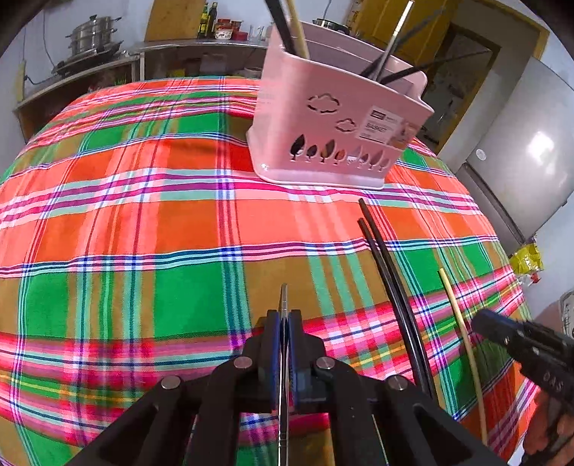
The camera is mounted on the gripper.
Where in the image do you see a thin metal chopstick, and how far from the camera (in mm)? (284, 298), 128 mm
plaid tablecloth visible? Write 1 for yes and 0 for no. 1
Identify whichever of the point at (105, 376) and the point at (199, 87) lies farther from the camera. the point at (199, 87)
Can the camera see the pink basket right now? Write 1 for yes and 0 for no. 1
